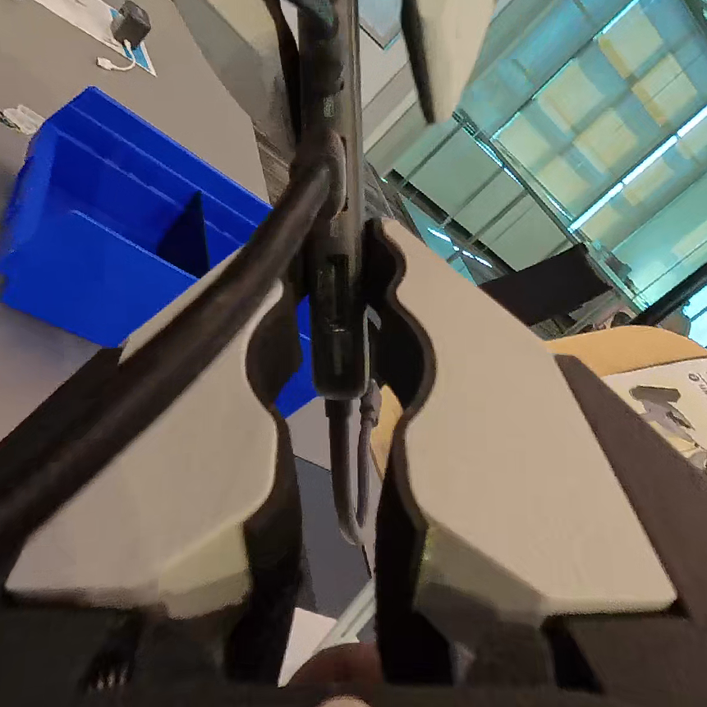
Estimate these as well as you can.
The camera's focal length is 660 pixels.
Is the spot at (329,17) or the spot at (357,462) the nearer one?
Closer: the spot at (329,17)
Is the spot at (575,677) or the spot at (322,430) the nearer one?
Closer: the spot at (575,677)
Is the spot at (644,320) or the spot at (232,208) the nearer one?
Closer: the spot at (232,208)
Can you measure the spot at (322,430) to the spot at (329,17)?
Approximately 58.7 cm.
